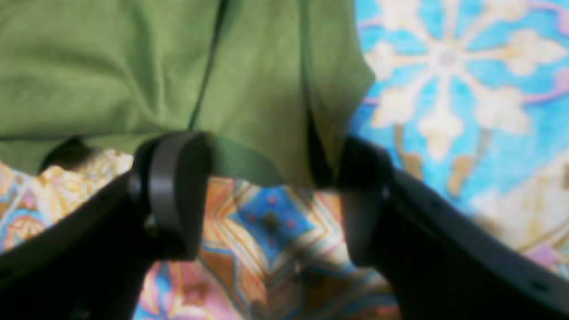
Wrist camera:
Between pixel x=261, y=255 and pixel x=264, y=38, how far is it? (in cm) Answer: about 9.0 cm
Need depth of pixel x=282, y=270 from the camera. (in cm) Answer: about 13.3 cm
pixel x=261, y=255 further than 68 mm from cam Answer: yes
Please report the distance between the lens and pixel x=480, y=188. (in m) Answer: about 0.104 m
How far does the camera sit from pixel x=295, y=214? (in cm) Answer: about 12.9 cm
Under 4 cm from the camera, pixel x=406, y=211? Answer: no
